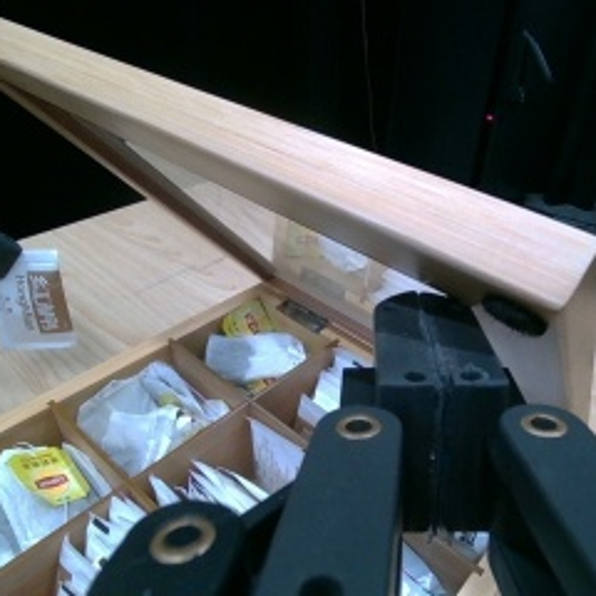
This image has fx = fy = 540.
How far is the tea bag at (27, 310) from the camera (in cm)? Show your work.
Actual size ≈ 5.8 cm
Opposite edges: (17, 263), (36, 348)
Size in the image = √((36 − 17)² + (348 − 263)²) = 87 px
Distance = focal length × actual size ÷ size in the image = 540 × 5.8 ÷ 87 = 36.0 cm
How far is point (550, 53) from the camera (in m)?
1.905
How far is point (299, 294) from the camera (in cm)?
34.9
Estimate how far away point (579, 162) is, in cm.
219.7
